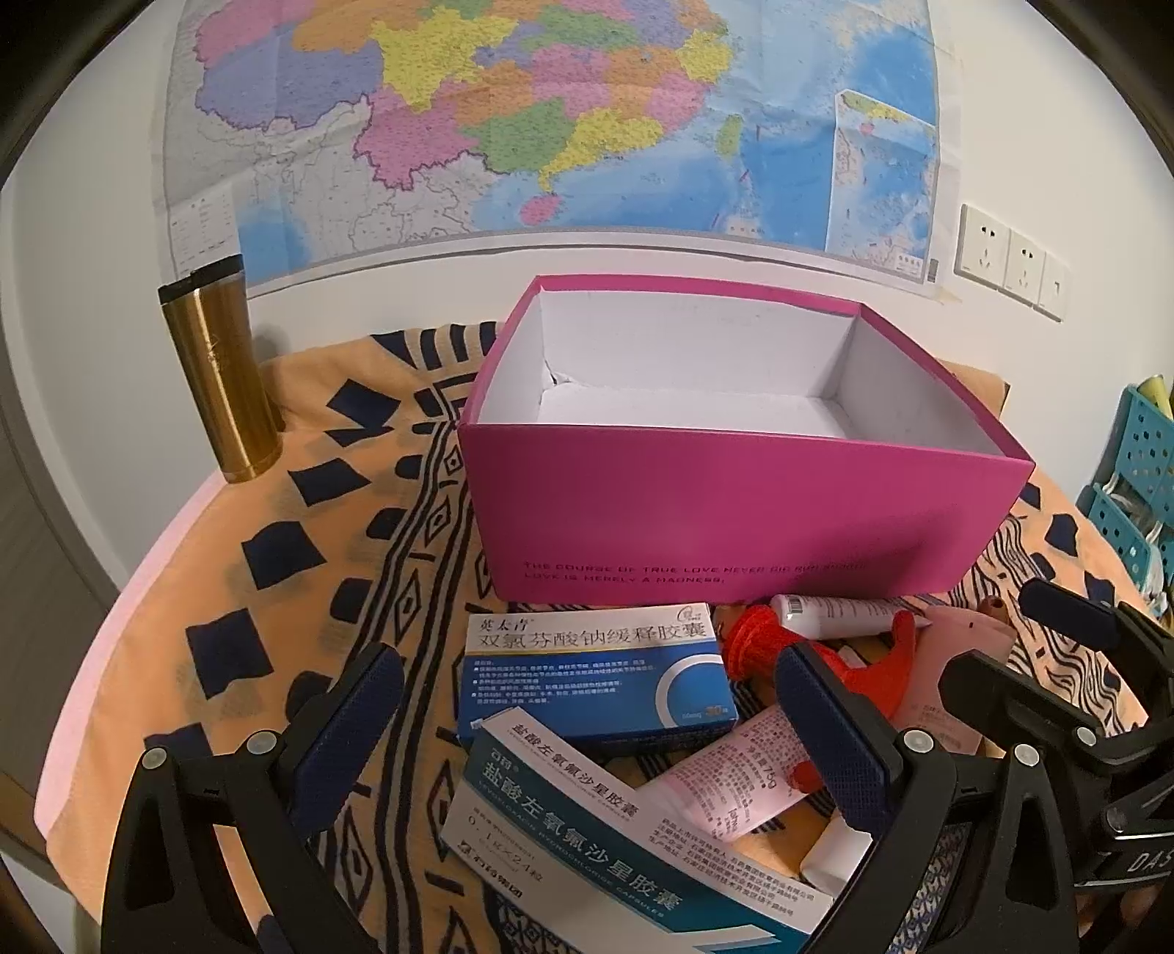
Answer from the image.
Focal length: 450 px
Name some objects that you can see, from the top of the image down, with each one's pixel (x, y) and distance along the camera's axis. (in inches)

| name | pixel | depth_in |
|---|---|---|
| pink box | [624, 440] | 6.2 |
| white tube | [811, 618] | 7.7 |
| red plastic object | [753, 644] | 7.0 |
| blue white medicine box | [628, 681] | 6.6 |
| white tube | [739, 783] | 5.2 |
| blue white medicine box | [599, 864] | 3.8 |

